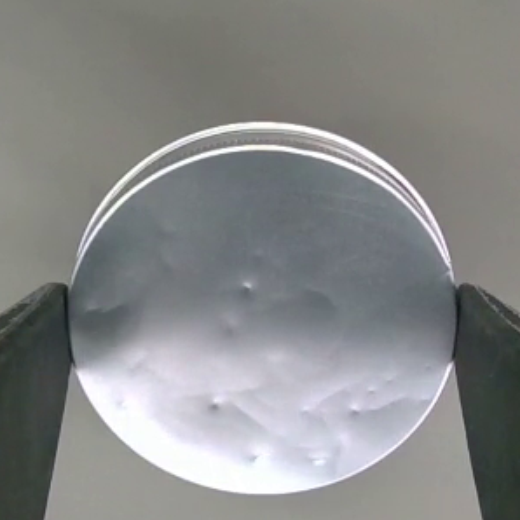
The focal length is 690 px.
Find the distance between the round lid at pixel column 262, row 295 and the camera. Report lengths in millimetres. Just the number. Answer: 137
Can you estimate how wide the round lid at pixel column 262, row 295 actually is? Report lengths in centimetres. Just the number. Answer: 7.8
